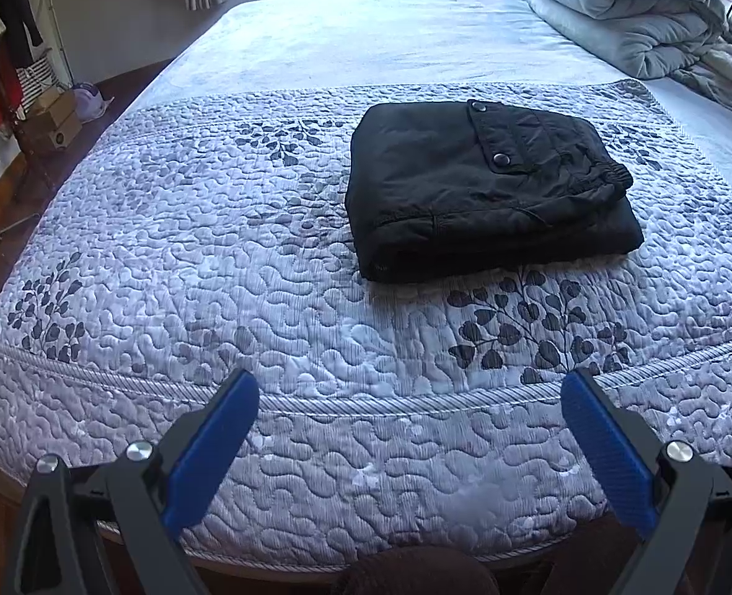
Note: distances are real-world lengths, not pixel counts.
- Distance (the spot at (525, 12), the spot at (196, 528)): 163.0 cm
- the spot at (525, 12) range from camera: 102.0 cm
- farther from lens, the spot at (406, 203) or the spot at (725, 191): The spot at (725, 191)
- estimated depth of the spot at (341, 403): 33.0 cm
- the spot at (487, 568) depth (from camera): 26.6 cm
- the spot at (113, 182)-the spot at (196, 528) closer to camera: The spot at (196, 528)
